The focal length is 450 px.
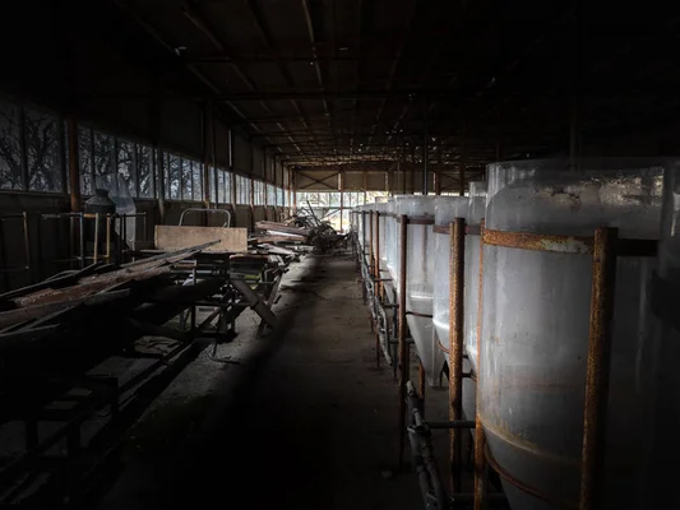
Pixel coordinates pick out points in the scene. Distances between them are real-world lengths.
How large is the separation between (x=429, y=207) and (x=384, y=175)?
28.1 m

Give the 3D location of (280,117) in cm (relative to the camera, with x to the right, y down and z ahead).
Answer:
(-213, -486, 1601)

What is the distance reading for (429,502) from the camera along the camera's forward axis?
65.7 inches

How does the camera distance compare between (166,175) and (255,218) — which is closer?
(166,175)

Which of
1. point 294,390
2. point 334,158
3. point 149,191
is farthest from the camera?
point 334,158

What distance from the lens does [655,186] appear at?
1058 millimetres

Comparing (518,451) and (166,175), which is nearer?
(518,451)

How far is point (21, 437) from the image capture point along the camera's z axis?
3.93 meters

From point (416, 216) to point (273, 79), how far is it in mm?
9746

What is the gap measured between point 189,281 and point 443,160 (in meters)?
21.5

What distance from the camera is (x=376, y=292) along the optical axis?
5.82 metres

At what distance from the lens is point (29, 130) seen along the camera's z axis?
6628 millimetres

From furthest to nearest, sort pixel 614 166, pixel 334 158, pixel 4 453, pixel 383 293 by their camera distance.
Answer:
pixel 334 158
pixel 383 293
pixel 4 453
pixel 614 166

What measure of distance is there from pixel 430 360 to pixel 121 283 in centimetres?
220

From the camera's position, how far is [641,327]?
1051 millimetres

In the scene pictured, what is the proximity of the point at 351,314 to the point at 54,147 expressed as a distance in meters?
5.69

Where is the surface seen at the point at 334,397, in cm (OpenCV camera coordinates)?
(-6, 152, 482)

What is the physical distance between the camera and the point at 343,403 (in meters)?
4.66

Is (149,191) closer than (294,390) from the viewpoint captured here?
No

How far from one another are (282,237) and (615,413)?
1109 cm

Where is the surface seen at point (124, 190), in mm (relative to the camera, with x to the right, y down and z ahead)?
(-4388, -1311, 9197)

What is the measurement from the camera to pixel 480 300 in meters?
1.49

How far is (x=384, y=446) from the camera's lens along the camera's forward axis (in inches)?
151
